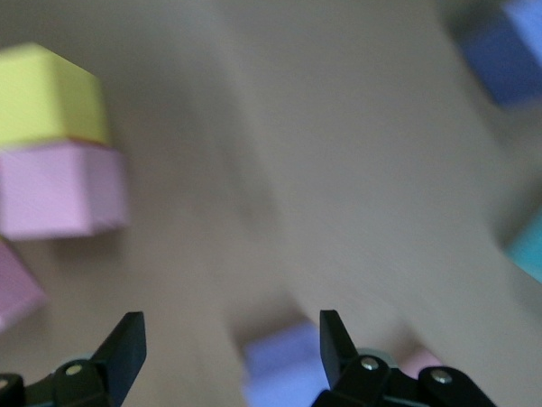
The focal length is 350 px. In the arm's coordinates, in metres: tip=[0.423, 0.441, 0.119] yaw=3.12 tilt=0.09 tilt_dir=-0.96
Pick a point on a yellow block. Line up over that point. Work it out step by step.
Yellow block: at (30, 96)
Where the gripper would land: (249, 258)
Offset right in the picture ~ -0.139 m
Offset up in the picture ~ 0.122 m
Picture right, in the arm's axes = (cos(yaw), sin(yaw)) = (cos(3.12), sin(3.12)) = (-1.000, 0.022)
Picture up, in the arm's axes = (-sin(yaw), cos(yaw)) = (-0.022, -1.000)
Move = offset right * picture right + offset up * picture up = -0.139 * (-1.000, 0.022) + 0.122 * (-0.022, -1.000) = (0.136, -0.125) m
New position = tip + move = (0.423, 0.441) + (0.136, -0.125) = (0.559, 0.316) m
Distance to move = sqrt(0.136**2 + (-0.125)**2) = 0.185 m
Lined up to begin with (within 0.02 m)? 0.185 >= 0.02, so no
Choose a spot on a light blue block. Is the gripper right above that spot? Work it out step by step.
Light blue block: at (525, 251)
Where the gripper would land: (249, 258)
Offset right in the picture ~ 0.209 m
Offset up in the picture ~ 0.007 m
Picture right, in the arm's axes = (cos(yaw), sin(yaw)) = (cos(3.12), sin(3.12)) = (-1.000, 0.022)
Picture up, in the arm's axes = (-sin(yaw), cos(yaw)) = (-0.022, -1.000)
Move = offset right * picture right + offset up * picture up = 0.209 * (-1.000, 0.022) + 0.007 * (-0.022, -1.000) = (-0.209, -0.002) m
New position = tip + move = (0.423, 0.441) + (-0.209, -0.002) = (0.214, 0.439) m
Distance to move = sqrt((-0.209)**2 + (-0.002)**2) = 0.209 m
Lined up (within 0.02 m)? 0.209 >= 0.02, so no
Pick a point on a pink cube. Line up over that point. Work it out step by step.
Pink cube: at (2, 293)
Where the gripper would land: (249, 258)
Offset right in the picture ~ -0.186 m
Offset up in the picture ~ -0.019 m
Picture right, in the arm's axes = (cos(yaw), sin(yaw)) = (cos(3.12), sin(3.12)) = (-1.000, 0.022)
Picture up, in the arm's axes = (-sin(yaw), cos(yaw)) = (-0.022, -1.000)
Move = offset right * picture right + offset up * picture up = -0.186 * (-1.000, 0.022) + (-0.019) * (-0.022, -1.000) = (0.186, 0.015) m
New position = tip + move = (0.423, 0.441) + (0.186, 0.015) = (0.609, 0.456) m
Distance to move = sqrt(0.186**2 + 0.015**2) = 0.187 m
Lined up to begin with (within 0.02 m)? 0.187 >= 0.02, so no
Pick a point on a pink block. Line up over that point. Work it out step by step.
Pink block: at (61, 189)
Where the gripper would land: (249, 258)
Offset right in the picture ~ -0.118 m
Offset up in the picture ~ 0.059 m
Picture right, in the arm's axes = (cos(yaw), sin(yaw)) = (cos(3.12), sin(3.12)) = (-1.000, 0.022)
Picture up, in the arm's axes = (-sin(yaw), cos(yaw)) = (-0.022, -1.000)
Move = offset right * picture right + offset up * picture up = -0.118 * (-1.000, 0.022) + 0.059 * (-0.022, -1.000) = (0.117, -0.062) m
New position = tip + move = (0.423, 0.441) + (0.117, -0.062) = (0.540, 0.379) m
Distance to move = sqrt(0.117**2 + (-0.062)**2) = 0.132 m
Lined up to begin with (within 0.02 m)? 0.132 >= 0.02, so no
